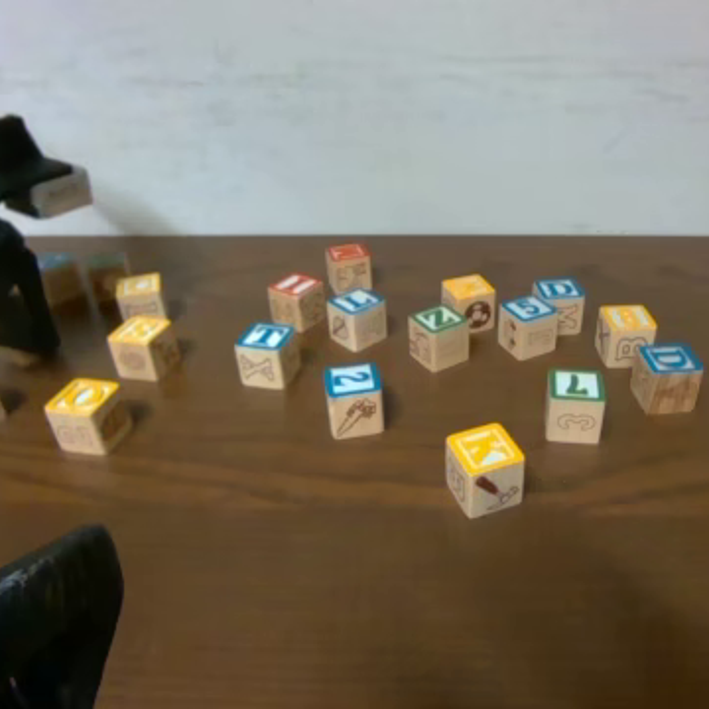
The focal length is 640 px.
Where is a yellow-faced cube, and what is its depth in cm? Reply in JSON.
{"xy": [625, 322], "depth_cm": 41.6}
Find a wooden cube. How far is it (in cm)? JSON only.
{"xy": [485, 461], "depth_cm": 30.4}
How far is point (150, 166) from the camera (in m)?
0.590
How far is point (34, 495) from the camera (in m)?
0.330
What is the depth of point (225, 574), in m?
0.288
